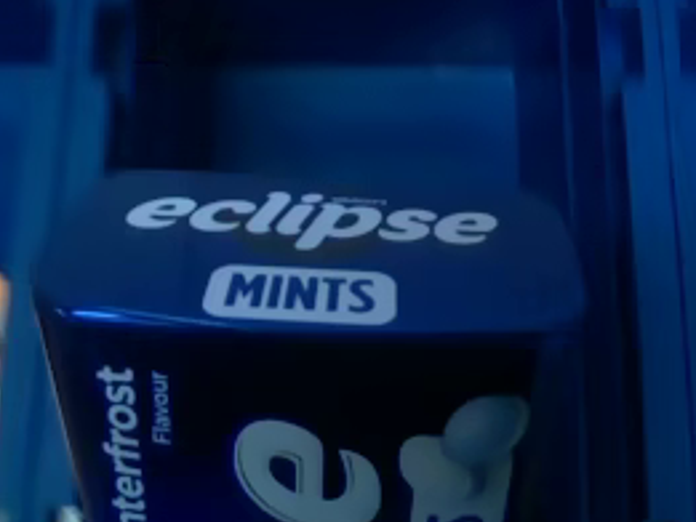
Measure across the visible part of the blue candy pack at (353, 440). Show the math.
Real span ≈ 3.3 cm
Edge pixels: (70, 440), (521, 440)
Apparent span = 521 − 70 = 451 px
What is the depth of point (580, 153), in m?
0.176
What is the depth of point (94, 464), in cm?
6.5
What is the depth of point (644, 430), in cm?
13.3
